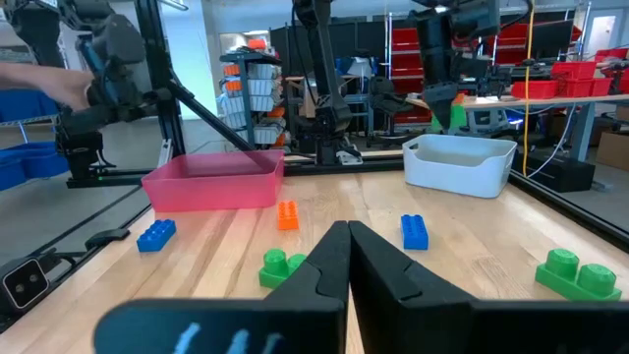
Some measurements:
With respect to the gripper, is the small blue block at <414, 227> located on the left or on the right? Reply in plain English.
The side of the gripper that the small blue block at <414, 227> is on is the right.
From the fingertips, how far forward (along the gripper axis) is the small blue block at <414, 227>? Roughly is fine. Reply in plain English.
In the pointing direction, the distance still to close between the jaws and the small blue block at <414, 227> is 30 centimeters.
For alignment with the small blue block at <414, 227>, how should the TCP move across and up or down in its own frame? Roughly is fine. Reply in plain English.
To center the small blue block at <414, 227> on the tool axis, the gripper moves 13 centimeters right and 17 centimeters down.
